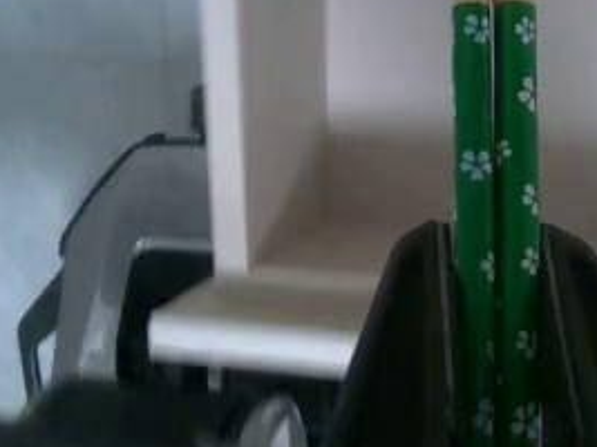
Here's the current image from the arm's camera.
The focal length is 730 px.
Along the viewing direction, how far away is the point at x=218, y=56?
Approximately 37 cm.
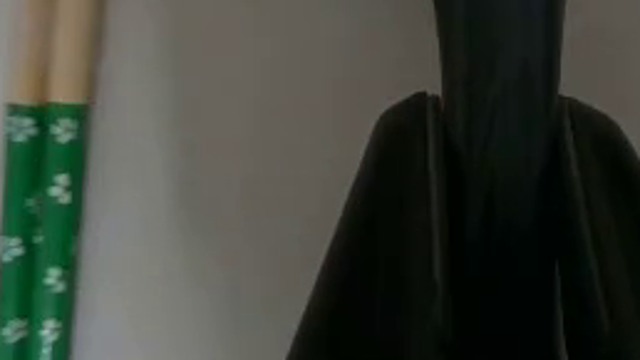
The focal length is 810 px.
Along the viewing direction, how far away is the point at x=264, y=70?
Approximately 16 cm.
